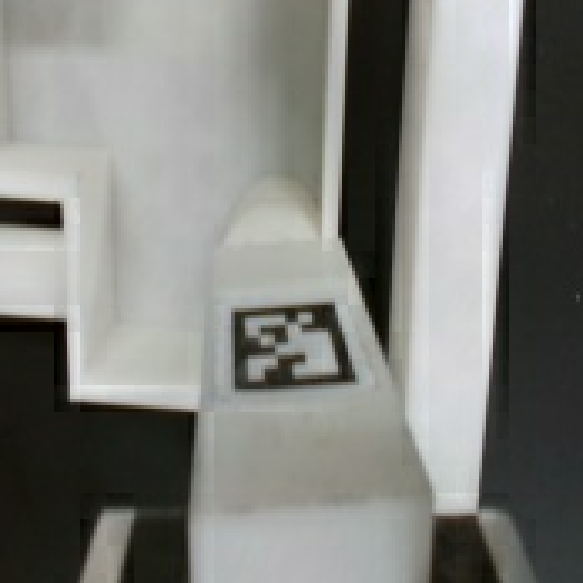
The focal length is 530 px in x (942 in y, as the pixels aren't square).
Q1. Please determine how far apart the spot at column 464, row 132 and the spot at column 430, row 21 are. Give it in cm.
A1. They're about 1.6 cm apart.

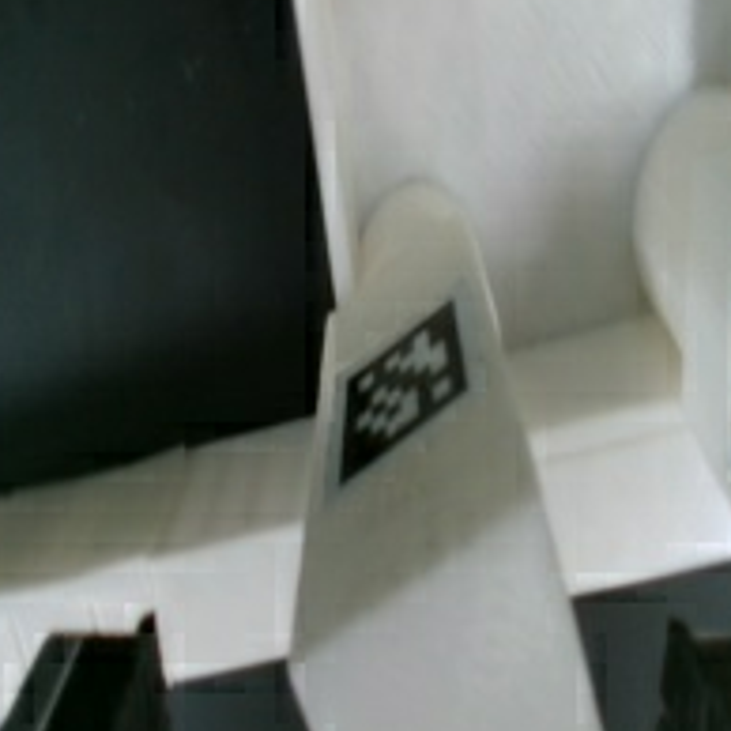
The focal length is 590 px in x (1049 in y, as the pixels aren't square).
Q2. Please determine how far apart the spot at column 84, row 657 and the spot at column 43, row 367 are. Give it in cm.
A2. They're about 9.8 cm apart.

